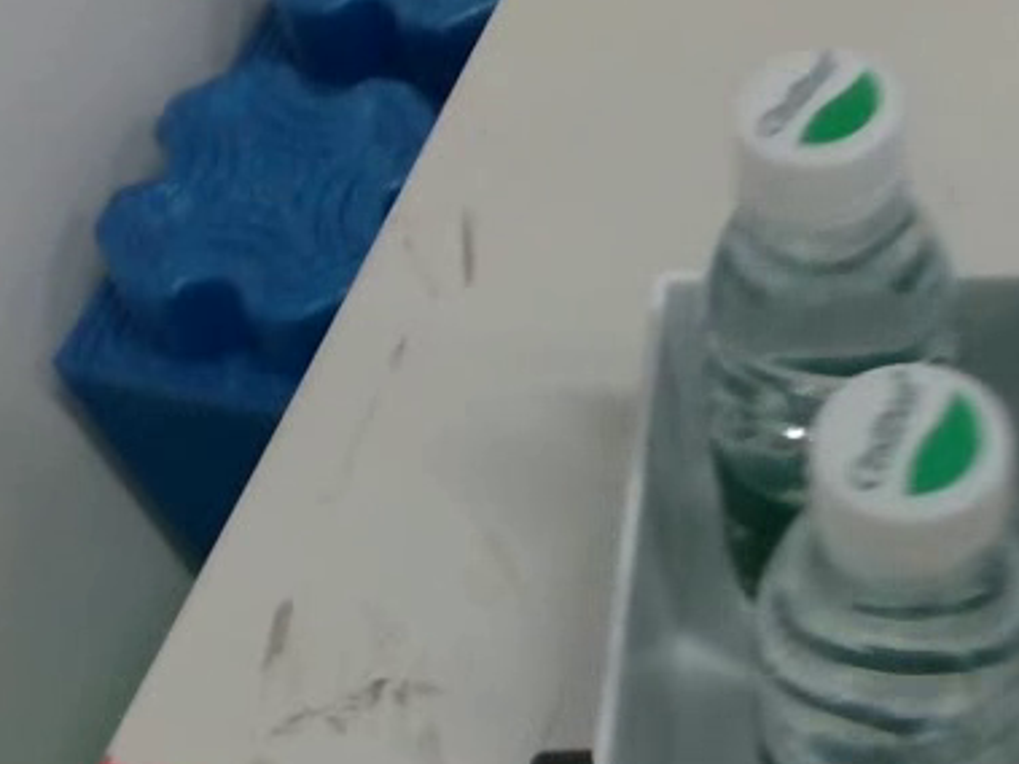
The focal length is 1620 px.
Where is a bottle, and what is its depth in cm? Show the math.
Pixel: (832, 281)
Edges: (705, 326), (952, 314)
Span in pixels = √((952 - 705)² + (326 - 314)²) = 247 px
Physical span ≈ 5.1 cm
Depth = focal length · physical span / span in pixels = 1620 · 5.1 / 247 = 33.4 cm
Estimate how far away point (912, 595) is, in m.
0.27
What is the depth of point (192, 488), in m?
0.68
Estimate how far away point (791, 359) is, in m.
0.33
